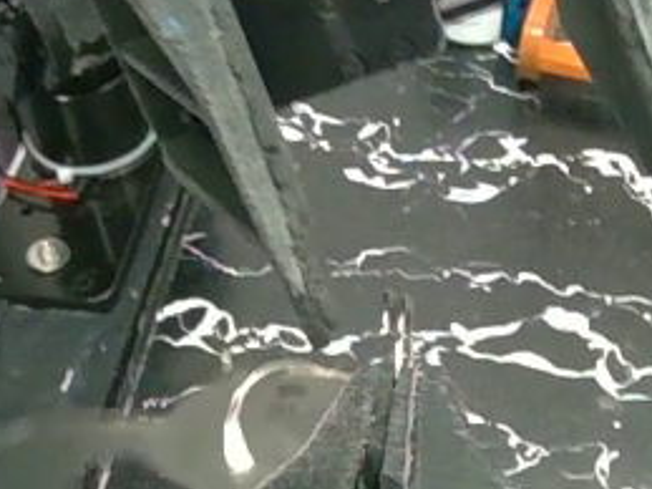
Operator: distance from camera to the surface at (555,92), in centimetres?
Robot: I'd say 59.3 cm.
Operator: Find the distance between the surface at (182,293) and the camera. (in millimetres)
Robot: Around 515 mm.
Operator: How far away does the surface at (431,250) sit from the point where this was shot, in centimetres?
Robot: About 52.4 cm from the camera.
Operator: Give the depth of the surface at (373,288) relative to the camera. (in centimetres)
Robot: The depth is 51.2 cm.
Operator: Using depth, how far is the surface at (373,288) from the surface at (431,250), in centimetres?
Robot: It comes to 3.5 cm.
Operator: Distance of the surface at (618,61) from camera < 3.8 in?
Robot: No
